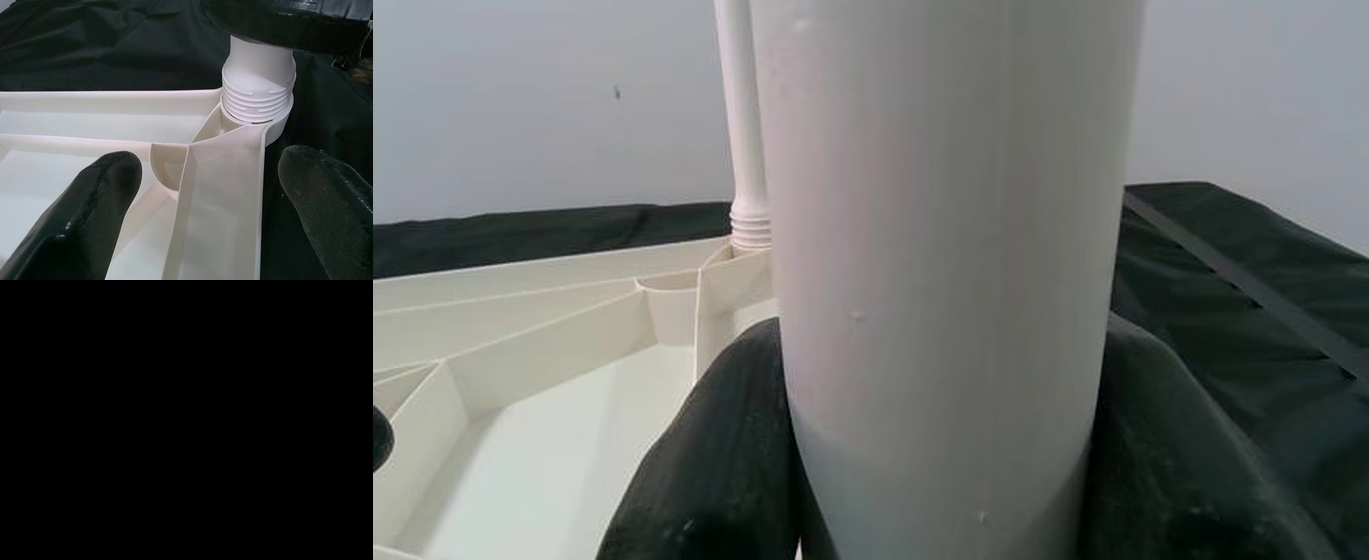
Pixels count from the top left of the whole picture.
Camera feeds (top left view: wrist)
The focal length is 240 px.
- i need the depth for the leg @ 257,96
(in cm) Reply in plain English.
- The estimated depth of the leg @ 257,96 from the camera is 15.6 centimetres.
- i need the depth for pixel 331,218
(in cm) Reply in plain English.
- The estimated depth of pixel 331,218 from the camera is 6.9 centimetres.
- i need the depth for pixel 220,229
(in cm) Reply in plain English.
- The estimated depth of pixel 220,229 from the camera is 15.4 centimetres.
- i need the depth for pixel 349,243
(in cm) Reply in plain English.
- The estimated depth of pixel 349,243 from the camera is 6.2 centimetres.
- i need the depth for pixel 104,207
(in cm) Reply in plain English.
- The estimated depth of pixel 104,207 from the camera is 6.8 centimetres.
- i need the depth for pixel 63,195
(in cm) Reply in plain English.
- The estimated depth of pixel 63,195 from the camera is 6.4 centimetres.
